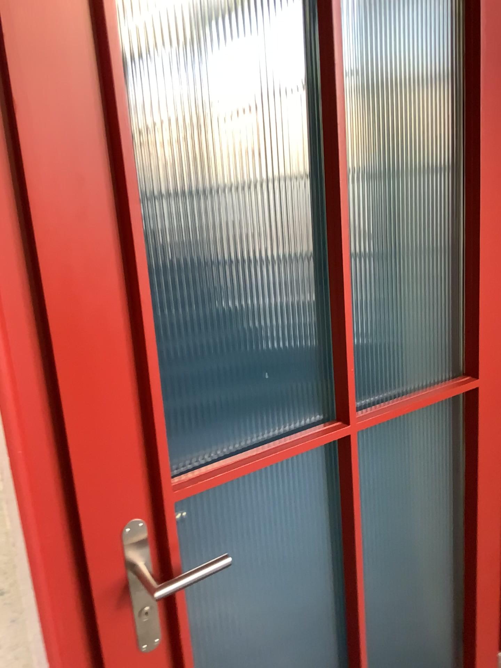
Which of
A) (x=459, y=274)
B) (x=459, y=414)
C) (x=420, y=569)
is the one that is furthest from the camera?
(x=420, y=569)

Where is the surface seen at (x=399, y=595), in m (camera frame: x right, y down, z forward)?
(0.47, 0.84, 1.78)

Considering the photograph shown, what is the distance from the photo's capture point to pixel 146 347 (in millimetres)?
794

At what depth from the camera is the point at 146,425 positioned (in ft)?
2.71

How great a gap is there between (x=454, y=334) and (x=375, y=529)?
0.74m

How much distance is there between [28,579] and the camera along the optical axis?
0.72m

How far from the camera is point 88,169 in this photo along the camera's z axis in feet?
2.43

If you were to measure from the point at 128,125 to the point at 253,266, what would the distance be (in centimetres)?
281

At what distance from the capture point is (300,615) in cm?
111

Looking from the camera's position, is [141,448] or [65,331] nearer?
[65,331]

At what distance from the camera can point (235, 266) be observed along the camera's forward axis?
3539 mm

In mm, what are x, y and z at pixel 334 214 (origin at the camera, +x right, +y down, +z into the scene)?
(145, -207, 974)

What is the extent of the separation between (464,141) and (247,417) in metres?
2.09

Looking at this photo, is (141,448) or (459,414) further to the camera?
(459,414)

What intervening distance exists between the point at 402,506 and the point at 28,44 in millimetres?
1540

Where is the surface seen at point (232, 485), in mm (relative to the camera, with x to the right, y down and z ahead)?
(-33, 265, 958)

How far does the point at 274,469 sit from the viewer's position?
40.0 inches

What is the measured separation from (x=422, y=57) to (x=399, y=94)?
0.10 meters

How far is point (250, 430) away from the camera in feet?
9.81

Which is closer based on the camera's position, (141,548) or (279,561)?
(141,548)

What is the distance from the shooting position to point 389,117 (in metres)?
1.50

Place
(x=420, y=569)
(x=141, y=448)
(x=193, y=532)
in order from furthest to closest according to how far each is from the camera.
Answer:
(x=420, y=569) → (x=193, y=532) → (x=141, y=448)

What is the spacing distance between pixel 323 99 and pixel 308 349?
90.7 inches
